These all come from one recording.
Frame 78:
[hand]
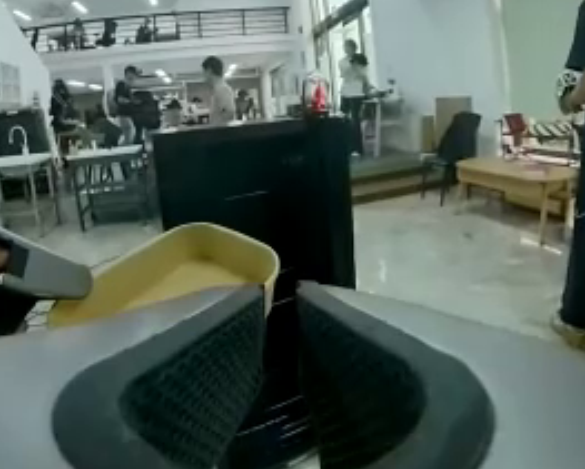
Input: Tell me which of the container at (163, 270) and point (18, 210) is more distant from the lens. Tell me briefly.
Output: My answer is point (18, 210).
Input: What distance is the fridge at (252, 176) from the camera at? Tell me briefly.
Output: Maybe 0.77 m.
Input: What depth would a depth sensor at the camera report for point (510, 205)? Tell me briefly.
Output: Somewhere near 2.78 m.
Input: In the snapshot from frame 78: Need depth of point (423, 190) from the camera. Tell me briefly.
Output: Looks like 3.53 m.
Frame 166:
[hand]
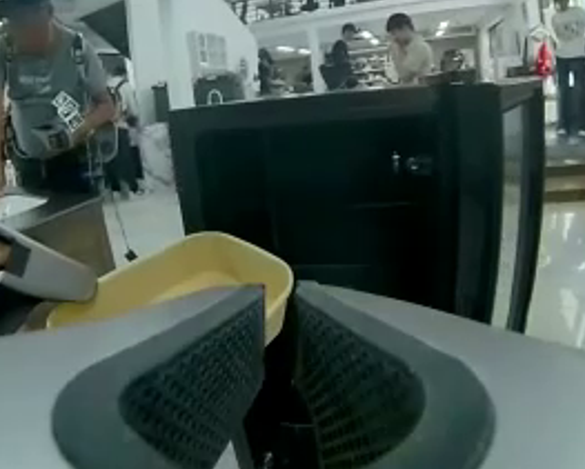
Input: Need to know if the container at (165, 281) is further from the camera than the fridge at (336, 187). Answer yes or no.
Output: no
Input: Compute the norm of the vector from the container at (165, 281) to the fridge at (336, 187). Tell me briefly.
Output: Somewhere around 0.29 m.
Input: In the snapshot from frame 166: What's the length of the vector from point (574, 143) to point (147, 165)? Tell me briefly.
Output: They're about 4.64 m apart.
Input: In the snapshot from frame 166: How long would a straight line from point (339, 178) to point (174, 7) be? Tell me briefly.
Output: Straight line: 3.98 m.
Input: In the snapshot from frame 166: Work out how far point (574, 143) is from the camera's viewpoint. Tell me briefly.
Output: Roughly 2.71 m from the viewpoint.
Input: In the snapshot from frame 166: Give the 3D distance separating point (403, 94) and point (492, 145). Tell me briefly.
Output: roughly 0.11 m
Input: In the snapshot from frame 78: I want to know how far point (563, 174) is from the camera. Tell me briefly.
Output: Around 2.06 m.
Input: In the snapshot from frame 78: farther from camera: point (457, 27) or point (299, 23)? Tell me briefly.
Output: Point (299, 23) is more distant.
